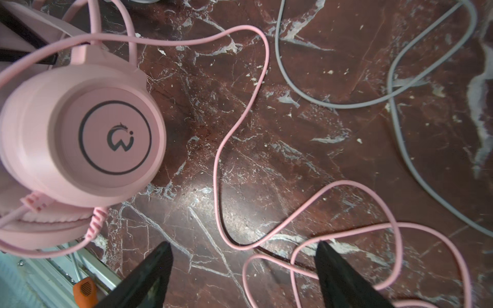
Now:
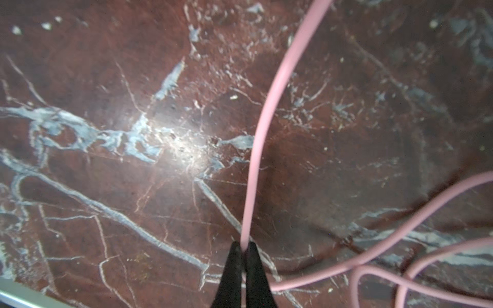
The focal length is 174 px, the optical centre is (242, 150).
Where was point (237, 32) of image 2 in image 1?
[202, 151]
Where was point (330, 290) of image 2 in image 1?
[254, 275]
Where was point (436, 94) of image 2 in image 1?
[275, 169]
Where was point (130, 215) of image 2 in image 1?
[161, 225]
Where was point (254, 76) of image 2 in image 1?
[208, 165]
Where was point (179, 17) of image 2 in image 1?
[184, 148]
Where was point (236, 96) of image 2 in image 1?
[202, 172]
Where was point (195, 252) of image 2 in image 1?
[186, 246]
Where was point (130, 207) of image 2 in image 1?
[161, 221]
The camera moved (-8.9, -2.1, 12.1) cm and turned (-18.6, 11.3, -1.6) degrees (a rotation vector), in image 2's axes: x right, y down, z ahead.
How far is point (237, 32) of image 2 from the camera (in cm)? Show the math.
Match in image 1: (202, 151)
Lens distortion: small, but non-square pixels can throw off triangulation
Depth by eye ~ 7.5 cm
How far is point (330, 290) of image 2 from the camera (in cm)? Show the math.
Match in image 1: (254, 275)
Lens distortion: small, but non-square pixels can throw off triangulation
Depth by eye ~ 11.4 cm
